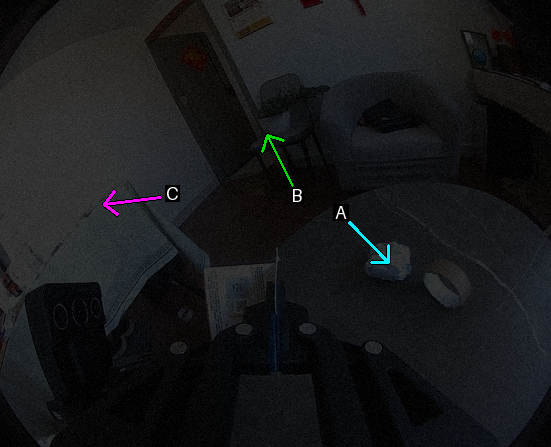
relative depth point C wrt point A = 0.26 meters.
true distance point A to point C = 0.66 meters.
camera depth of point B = 1.38 meters.
